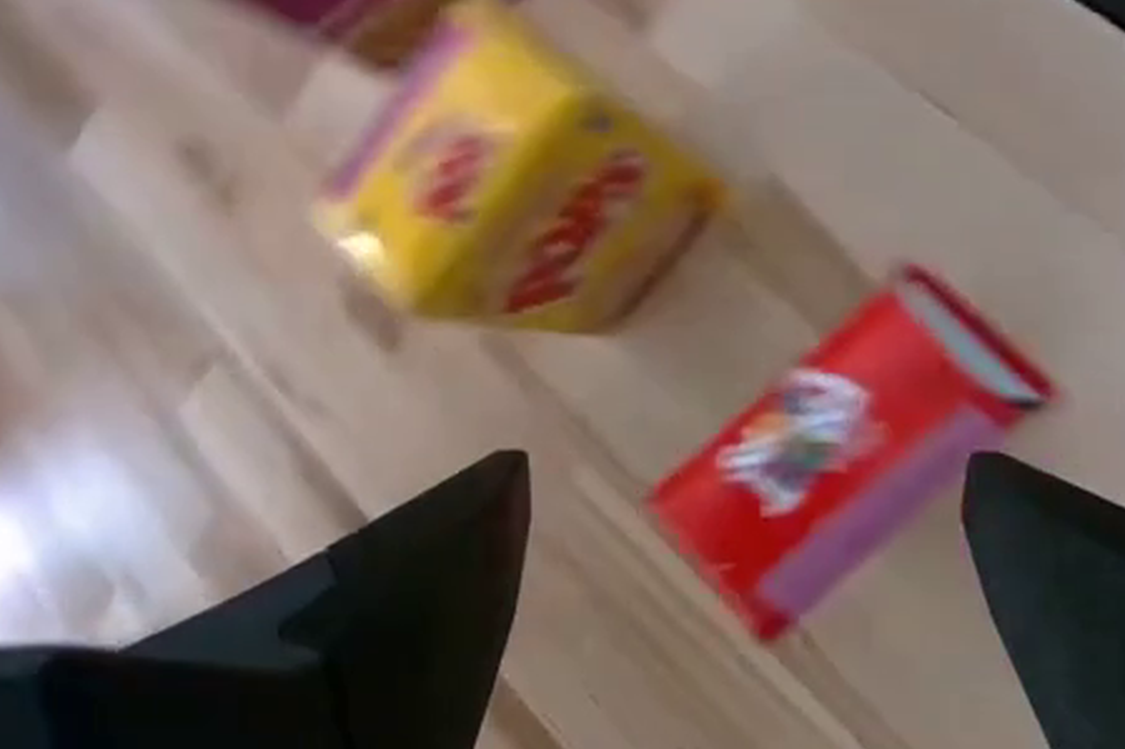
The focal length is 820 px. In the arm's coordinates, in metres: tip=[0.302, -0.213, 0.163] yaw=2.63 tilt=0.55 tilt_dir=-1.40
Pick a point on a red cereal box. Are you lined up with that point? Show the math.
Red cereal box: at (855, 442)
Where the gripper would land: (829, 466)
Gap right in the picture ≈ 0.005 m
Gap up in the picture ≈ 0.005 m
Picture right, in the arm's axes = (cos(yaw), sin(yaw)) = (cos(2.63), sin(2.63)) = (-0.872, 0.490)
Picture up, in the arm's axes = (-sin(yaw), cos(yaw)) = (-0.490, -0.872)
Move = gap right × picture right + gap up × picture up = 0.005 × (-0.872, 0.490) + 0.005 × (-0.490, -0.872) = (-0.007, -0.002) m
Target = tip + move = (0.302, -0.213) + (-0.007, -0.002) = (0.295, -0.215) m
Length of the move = √((-0.007)² + (-0.002)²) = 0.007 m
Lined up (within 0.02 m)? 0.007 < 0.02, so yes
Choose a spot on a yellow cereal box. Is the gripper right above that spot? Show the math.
Yellow cereal box: at (514, 206)
Where the gripper would land: (829, 466)
Gap right in the picture ≈ -0.075 m
Gap up in the picture ≈ 0.059 m
Picture right, in the arm's axes = (cos(yaw), sin(yaw)) = (cos(2.63), sin(2.63)) = (-0.872, 0.490)
Picture up, in the arm's axes = (-sin(yaw), cos(yaw)) = (-0.490, -0.872)
Move = gap right × picture right + gap up × picture up = -0.075 × (-0.872, 0.490) + 0.059 × (-0.490, -0.872) = (0.036, -0.088) m
Target = tip + move = (0.302, -0.213) + (0.036, -0.088) = (0.338, -0.301) m
Length of the move = √(0.036² + (-0.088)²) = 0.095 m
Lined up (within 0.02 m)? 0.095 ≥ 0.02, so no
